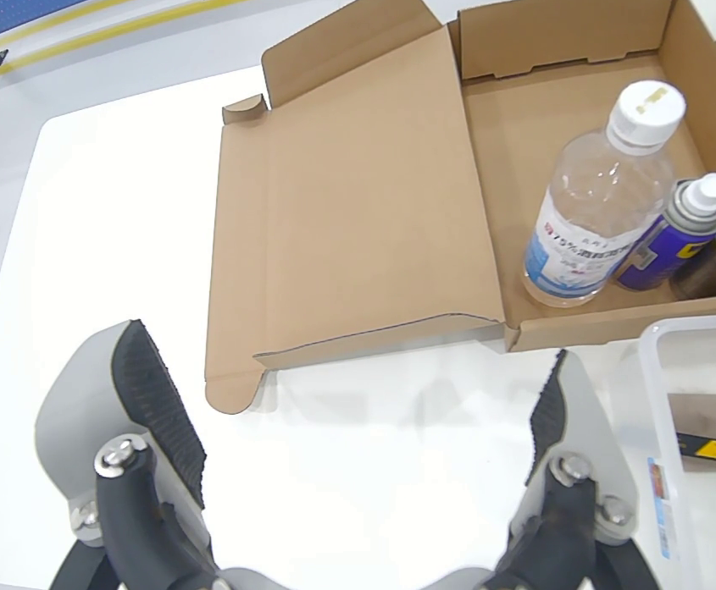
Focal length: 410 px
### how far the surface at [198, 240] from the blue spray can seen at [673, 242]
The estimated distance from the blue spray can seen at [673, 242] to the surface at [198, 240] is 0.428 metres.

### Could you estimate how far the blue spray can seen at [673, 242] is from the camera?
The blue spray can seen at [673, 242] sits 0.266 metres from the camera.

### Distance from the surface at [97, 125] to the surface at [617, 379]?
The distance from the surface at [617, 379] to the surface at [97, 125] is 0.677 metres.

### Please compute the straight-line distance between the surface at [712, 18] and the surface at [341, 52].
The vector from the surface at [712, 18] to the surface at [341, 52] has a length of 0.405 metres.

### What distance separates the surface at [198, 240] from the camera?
The image puts the surface at [198, 240] at a depth of 0.450 metres.

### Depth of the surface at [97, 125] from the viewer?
The surface at [97, 125] lies at roughly 0.561 metres from the camera.

